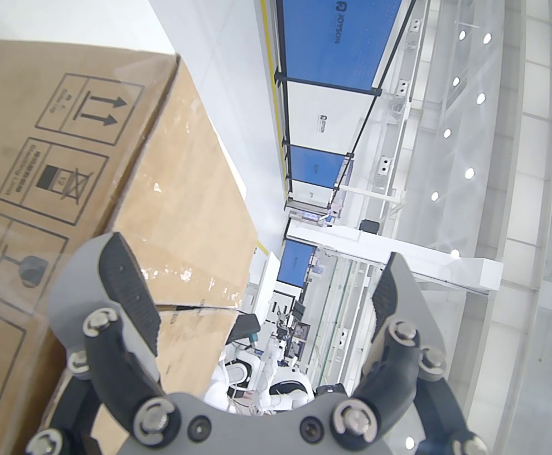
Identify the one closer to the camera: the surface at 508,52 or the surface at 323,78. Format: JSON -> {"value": "surface at 323,78"}
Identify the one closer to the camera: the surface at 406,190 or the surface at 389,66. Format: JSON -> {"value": "surface at 389,66"}
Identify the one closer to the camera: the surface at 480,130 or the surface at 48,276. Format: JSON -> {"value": "surface at 48,276"}
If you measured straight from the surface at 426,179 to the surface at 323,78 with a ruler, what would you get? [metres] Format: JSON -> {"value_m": 4.33}
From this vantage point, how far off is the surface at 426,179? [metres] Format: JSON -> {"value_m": 6.13}
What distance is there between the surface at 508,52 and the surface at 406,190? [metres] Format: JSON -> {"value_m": 3.02}
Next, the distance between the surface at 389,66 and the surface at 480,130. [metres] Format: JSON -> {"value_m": 3.65}
